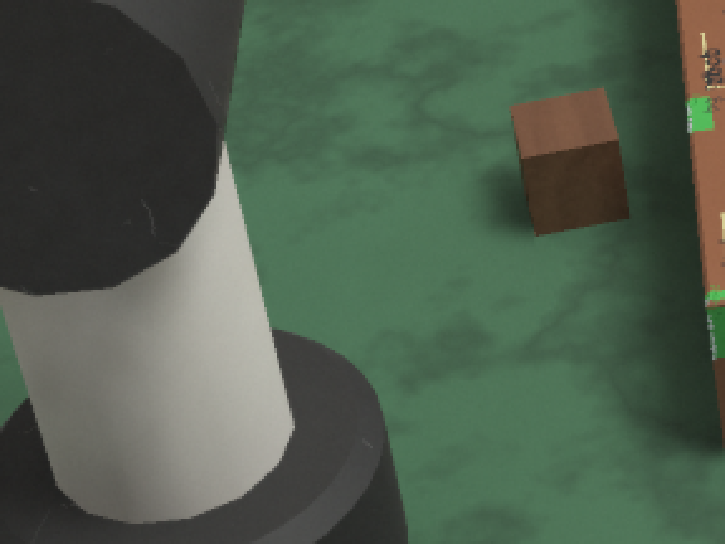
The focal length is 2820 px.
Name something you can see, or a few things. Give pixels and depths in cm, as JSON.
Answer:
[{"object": "block", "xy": [570, 162], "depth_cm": 59.8}]

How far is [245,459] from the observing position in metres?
0.500

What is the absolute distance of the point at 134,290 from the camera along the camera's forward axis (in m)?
0.470

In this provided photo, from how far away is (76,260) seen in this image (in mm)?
454

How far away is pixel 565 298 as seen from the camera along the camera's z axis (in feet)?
1.934
